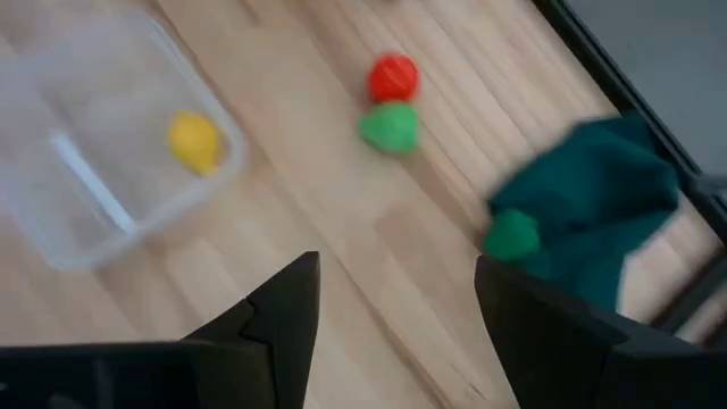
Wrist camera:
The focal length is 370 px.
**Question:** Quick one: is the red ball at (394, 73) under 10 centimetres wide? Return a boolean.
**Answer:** True

